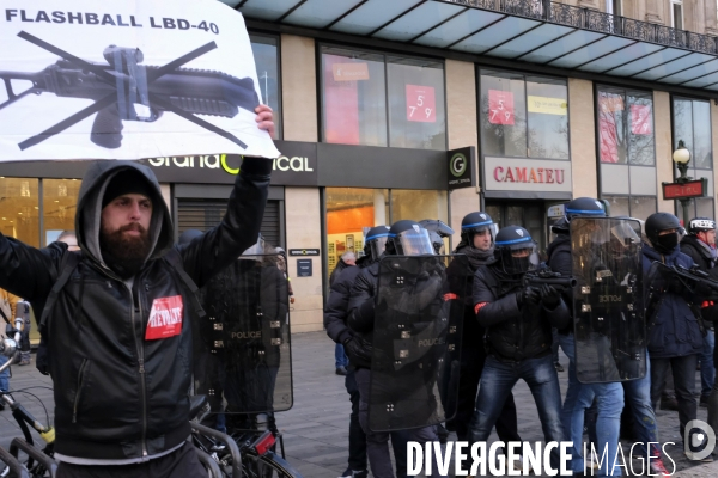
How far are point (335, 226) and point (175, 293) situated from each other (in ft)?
46.6

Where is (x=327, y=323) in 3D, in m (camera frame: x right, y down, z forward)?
(-0.23, 0.62, 5.32)

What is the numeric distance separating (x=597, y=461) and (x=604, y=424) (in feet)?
1.29

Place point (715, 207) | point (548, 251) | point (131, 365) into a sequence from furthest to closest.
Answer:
point (715, 207) > point (548, 251) > point (131, 365)

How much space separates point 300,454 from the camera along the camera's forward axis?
6148mm

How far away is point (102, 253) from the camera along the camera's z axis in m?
2.53

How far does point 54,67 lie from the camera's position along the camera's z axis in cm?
273

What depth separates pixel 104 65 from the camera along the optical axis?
280 cm

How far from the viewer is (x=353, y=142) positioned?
675 inches

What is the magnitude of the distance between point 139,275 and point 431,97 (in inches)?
650

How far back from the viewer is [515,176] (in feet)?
64.4

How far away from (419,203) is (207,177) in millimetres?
5722

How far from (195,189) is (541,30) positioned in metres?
9.55

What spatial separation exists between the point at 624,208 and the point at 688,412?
17.6 m

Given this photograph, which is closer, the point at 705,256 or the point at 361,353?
the point at 361,353

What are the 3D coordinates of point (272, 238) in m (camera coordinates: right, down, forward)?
(-1.90, -0.01, 15.93)

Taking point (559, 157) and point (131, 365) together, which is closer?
point (131, 365)

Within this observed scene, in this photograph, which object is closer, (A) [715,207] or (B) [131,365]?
(B) [131,365]

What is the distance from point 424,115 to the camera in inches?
721

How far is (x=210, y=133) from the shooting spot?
280 centimetres

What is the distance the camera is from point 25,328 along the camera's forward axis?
182 inches

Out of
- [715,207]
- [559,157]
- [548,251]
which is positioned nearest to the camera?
[548,251]

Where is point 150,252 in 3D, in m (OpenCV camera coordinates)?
(-0.74, 0.05, 2.58)
